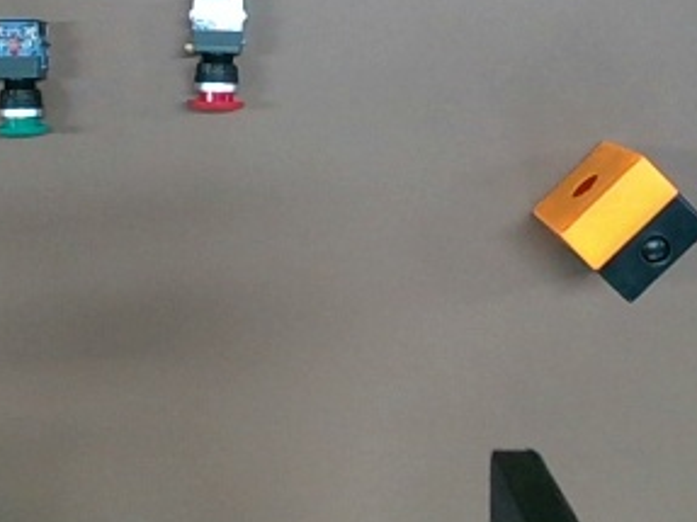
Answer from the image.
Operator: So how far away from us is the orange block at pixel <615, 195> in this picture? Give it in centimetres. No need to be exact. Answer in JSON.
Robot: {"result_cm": 59}
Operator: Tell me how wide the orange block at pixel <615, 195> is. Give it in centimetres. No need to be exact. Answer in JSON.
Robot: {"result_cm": 7}
